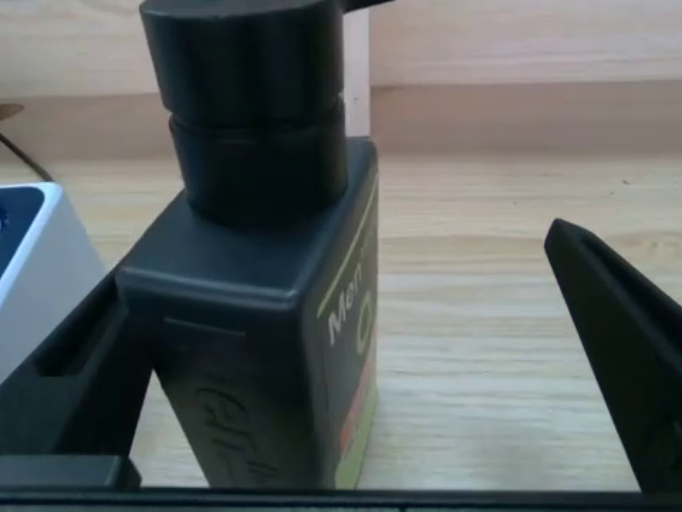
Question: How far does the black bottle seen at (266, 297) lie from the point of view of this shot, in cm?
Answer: Maybe 6.5 cm.

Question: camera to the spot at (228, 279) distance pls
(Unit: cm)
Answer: It's about 6.8 cm away.

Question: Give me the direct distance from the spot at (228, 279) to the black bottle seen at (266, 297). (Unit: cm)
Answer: 0.7 cm

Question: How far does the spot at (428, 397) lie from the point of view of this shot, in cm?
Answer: 17.0 cm, roughly.

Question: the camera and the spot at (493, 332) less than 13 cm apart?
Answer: No

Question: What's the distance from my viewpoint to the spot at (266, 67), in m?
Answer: Depth: 0.062 m.

